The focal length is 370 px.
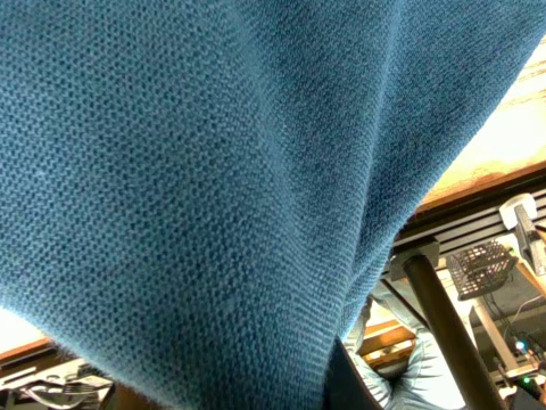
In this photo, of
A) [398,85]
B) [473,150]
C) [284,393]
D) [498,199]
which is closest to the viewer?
[284,393]

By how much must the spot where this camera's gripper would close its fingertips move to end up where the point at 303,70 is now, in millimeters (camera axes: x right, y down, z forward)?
(0, -70, 5)

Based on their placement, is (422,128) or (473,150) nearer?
(422,128)

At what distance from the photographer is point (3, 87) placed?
0.073 metres

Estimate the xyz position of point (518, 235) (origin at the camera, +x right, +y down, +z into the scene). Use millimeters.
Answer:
(220, 27, 311)

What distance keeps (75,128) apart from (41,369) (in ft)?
1.164

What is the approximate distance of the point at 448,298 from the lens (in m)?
0.290

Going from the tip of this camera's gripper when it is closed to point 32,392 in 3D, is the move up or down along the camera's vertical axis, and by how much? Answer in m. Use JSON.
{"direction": "down", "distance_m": 0.143}

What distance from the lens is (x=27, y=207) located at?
0.071 meters

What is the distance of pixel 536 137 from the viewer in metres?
0.255

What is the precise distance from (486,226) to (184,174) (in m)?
0.314

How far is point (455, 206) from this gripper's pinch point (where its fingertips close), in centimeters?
25.0

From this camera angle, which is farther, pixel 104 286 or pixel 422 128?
pixel 422 128

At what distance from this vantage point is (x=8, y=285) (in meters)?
0.069

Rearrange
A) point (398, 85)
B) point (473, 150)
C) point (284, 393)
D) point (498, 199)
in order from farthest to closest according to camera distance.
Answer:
point (498, 199)
point (473, 150)
point (398, 85)
point (284, 393)

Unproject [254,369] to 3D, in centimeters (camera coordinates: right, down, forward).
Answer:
(-0.3, 2.8, 6.3)

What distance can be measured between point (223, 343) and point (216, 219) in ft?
0.071

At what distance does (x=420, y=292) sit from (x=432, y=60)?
226 millimetres

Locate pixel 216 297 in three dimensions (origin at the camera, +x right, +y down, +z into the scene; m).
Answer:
(-0.010, 0.016, 0.065)

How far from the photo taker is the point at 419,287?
301 millimetres

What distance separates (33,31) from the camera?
0.246 feet

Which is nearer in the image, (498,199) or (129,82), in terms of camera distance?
(129,82)

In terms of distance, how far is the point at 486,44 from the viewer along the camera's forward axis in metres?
0.128

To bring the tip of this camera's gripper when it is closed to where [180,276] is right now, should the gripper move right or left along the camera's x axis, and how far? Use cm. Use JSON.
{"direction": "left", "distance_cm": 2.4}

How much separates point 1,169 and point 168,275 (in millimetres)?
37

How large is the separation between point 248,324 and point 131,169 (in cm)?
3.6

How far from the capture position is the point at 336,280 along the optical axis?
2.99 inches
